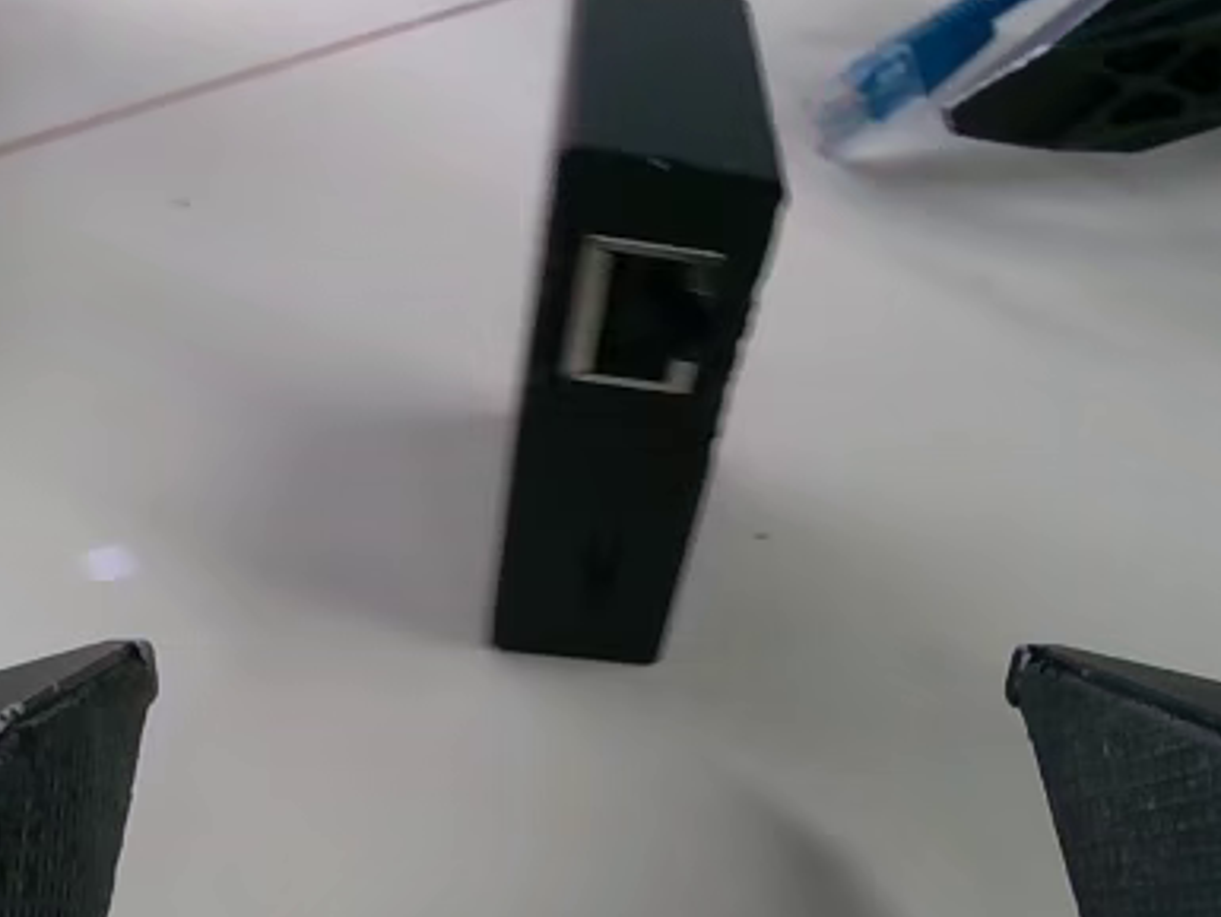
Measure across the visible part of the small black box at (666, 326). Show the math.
Real size ≈ 1.9 cm
Endpoints: (536, 309), (740, 337)
Size in the image = √((740 − 536)² + (337 − 309)²) = 206 px
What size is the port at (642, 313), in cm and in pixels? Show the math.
Real size ≈ 1.4 cm
Endpoints: (630, 390), (653, 245)
Size in the image = √((653 − 630)² + (390 − 245)²) = 147 px
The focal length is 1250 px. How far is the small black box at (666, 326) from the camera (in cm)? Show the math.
Depth = focal length × real size / size in the image = 1250 × 1.9 / 206 = 11.5 cm
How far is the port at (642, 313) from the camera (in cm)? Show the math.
Depth = focal length × real size / size in the image = 1250 × 1.4 / 147 = 11.9 cm
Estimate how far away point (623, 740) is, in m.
0.140
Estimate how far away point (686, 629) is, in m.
0.150
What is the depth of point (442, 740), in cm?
13.8
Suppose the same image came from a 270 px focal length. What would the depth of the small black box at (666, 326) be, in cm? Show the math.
Depth = focal length × real size / size in the image = 270 × 1.9 / 206 = 2.5 cm
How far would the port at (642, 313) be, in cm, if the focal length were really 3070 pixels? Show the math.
Depth = focal length × real size / size in the image = 3070 × 1.4 / 147 = 29.2 cm
